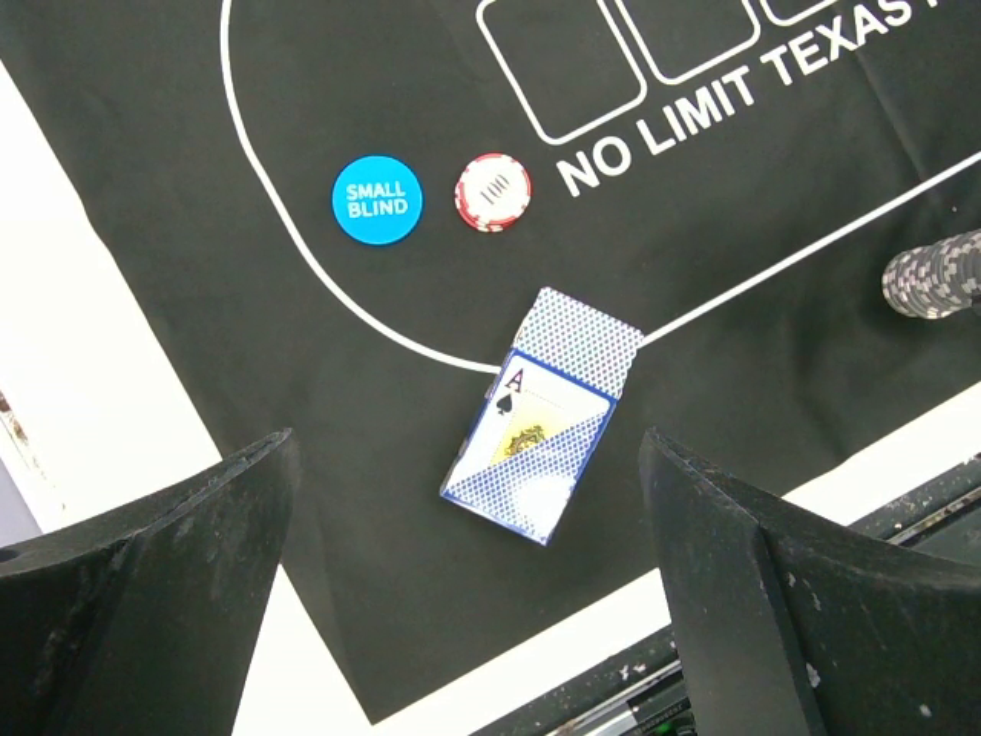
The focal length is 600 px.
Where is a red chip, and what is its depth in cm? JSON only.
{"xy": [492, 190], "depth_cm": 33.9}
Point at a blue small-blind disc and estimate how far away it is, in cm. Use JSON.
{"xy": [377, 200], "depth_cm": 34.2}
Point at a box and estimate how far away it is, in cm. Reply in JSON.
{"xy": [541, 417], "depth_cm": 33.0}
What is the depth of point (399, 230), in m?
0.342
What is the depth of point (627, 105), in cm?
35.2
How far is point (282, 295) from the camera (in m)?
0.341
